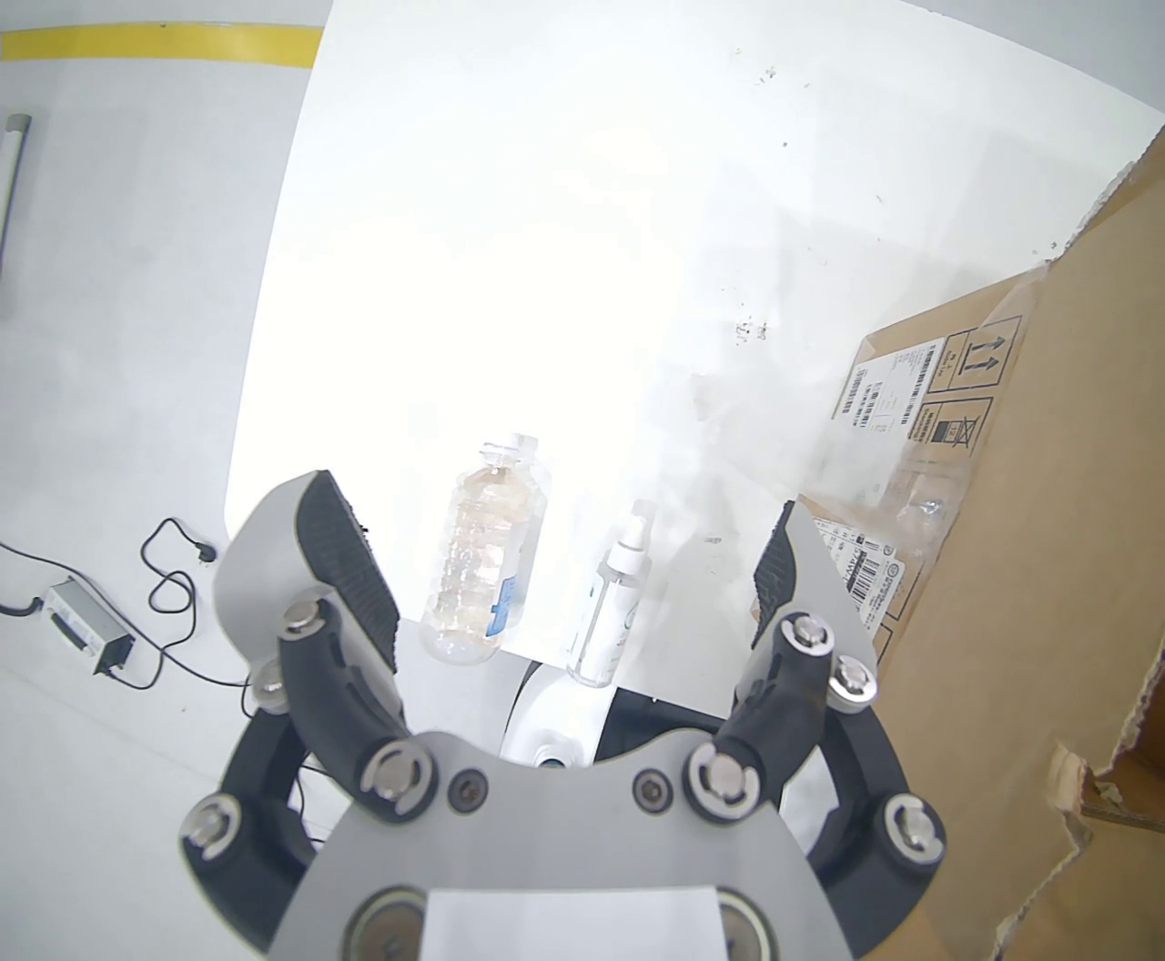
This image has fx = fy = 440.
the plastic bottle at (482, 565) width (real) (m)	0.068
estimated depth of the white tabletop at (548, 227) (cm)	33.6
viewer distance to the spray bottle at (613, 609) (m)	0.333
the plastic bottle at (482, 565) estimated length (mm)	181
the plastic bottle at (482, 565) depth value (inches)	14.9
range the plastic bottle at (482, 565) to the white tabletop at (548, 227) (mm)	282
